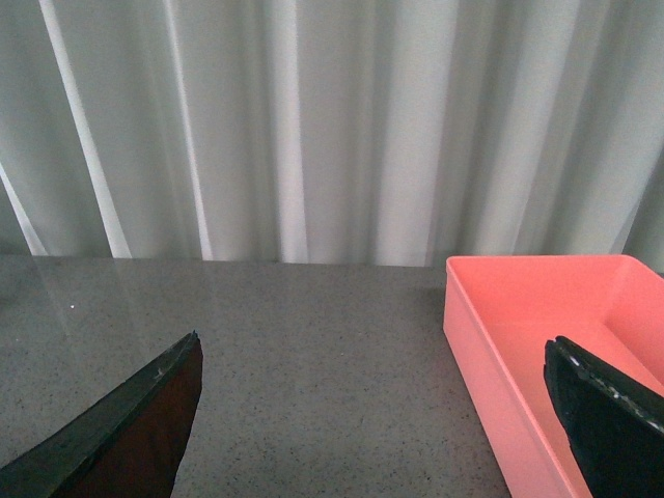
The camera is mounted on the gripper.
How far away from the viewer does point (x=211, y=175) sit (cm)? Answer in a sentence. Point (x=211, y=175) appears at a camera distance of 64.2 cm.
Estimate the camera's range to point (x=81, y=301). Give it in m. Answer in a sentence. Along the camera's viewing axis, point (x=81, y=301) is 0.616 m out.
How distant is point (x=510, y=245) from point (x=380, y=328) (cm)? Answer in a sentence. Point (x=380, y=328) and point (x=510, y=245) are 27.4 cm apart.
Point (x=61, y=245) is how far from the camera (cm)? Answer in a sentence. In camera coordinates, point (x=61, y=245) has a depth of 73.2 cm.
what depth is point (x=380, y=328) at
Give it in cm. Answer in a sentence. From the viewpoint of this photo, point (x=380, y=328) is 56.5 cm away.
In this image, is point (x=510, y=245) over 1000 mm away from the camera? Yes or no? no
